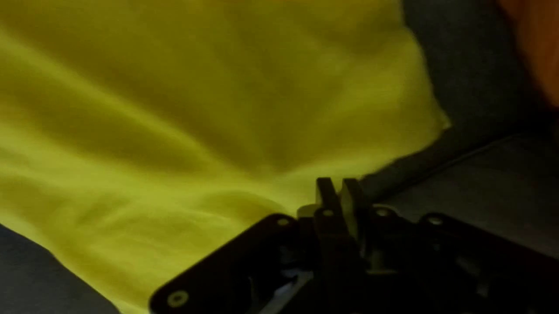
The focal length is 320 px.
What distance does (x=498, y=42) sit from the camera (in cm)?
34.7

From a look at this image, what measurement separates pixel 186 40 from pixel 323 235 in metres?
0.159

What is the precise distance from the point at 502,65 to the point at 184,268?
39.7 centimetres

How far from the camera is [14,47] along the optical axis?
0.204 m

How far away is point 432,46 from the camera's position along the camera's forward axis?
0.347 meters

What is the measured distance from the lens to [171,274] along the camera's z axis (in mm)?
286

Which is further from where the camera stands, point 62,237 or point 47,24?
point 62,237

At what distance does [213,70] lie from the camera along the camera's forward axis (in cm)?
21.5

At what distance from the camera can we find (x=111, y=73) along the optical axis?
0.701ft

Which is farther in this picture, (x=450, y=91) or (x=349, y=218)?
(x=450, y=91)

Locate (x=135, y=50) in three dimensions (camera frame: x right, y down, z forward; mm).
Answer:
(-94, -70, 207)

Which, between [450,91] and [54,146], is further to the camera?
[450,91]

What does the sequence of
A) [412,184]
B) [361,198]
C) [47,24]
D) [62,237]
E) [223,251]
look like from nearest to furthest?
[223,251] < [361,198] < [47,24] < [62,237] < [412,184]

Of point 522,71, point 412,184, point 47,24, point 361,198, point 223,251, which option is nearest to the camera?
point 223,251

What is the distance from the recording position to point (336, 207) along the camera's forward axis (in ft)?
0.444

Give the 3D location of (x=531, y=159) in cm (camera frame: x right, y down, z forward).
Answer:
(29.0, 0.1, 37.1)

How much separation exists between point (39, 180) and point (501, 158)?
47.2cm

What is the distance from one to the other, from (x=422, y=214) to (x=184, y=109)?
0.316m

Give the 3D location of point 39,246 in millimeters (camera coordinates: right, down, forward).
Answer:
(-297, 107, 394)

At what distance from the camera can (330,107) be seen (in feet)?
0.756

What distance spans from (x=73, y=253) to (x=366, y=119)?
27.0cm

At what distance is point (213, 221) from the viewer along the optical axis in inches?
10.14

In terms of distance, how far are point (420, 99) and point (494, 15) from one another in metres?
0.183
